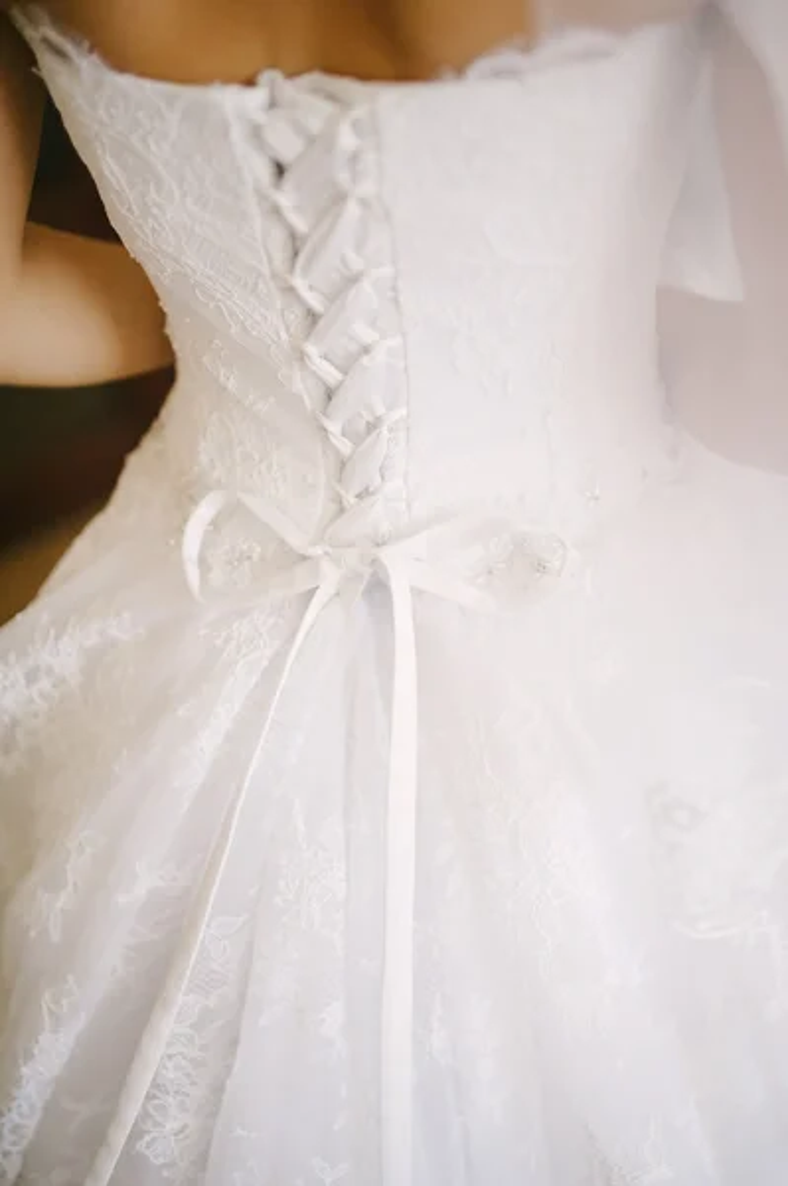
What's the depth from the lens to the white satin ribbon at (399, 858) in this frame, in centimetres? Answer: 90.5 cm or so.
